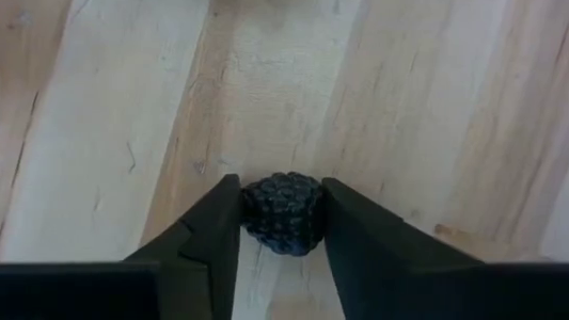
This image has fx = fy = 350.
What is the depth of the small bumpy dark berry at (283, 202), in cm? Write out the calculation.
True size ≈ 2.2 cm
Endpoints: (283, 173), (283, 254)
Size in pixels = 254 - 173 = 81 px
Distance from the camera = focal length × true size / size in pixels = 350 × 2.2 / 81 = 9.5 cm
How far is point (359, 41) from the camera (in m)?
0.11
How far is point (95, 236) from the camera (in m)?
0.11
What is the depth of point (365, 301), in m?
0.07
